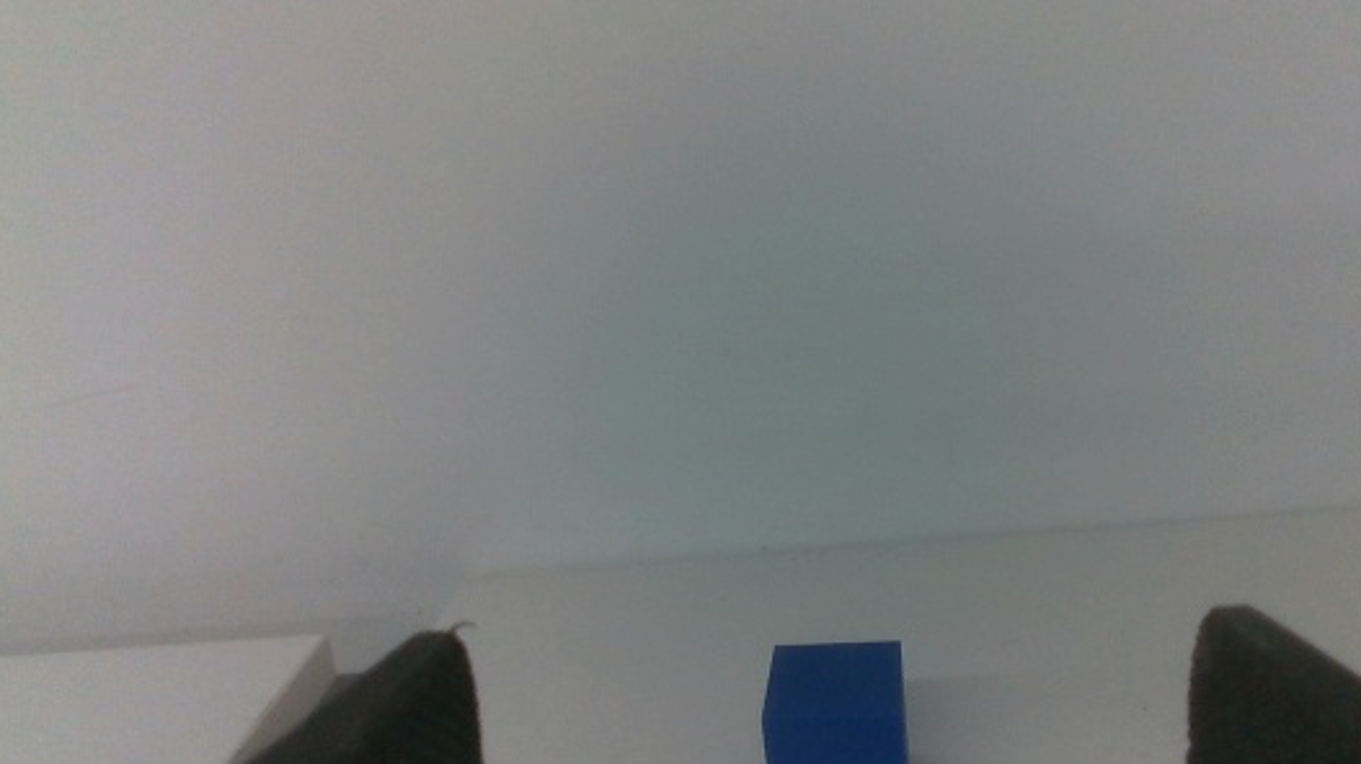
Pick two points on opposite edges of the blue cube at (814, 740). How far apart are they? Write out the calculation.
Actual size ≈ 5.0 cm
Opposite edges: (763, 742), (905, 737)
Size in the image = √((905 − 763)² + (742 − 737)²) = 142 px
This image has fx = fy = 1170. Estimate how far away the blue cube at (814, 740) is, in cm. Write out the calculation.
Distance from the camera = focal length × actual size ÷ size in the image = 1170 × 5.0 ÷ 142 = 41.2 cm
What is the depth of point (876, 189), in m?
0.59
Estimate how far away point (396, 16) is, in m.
0.57
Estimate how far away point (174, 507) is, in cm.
65.0
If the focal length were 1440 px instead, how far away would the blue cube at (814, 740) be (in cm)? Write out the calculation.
Distance from the camera = focal length × actual size ÷ size in the image = 1440 × 5.0 ÷ 142 = 50.7 cm
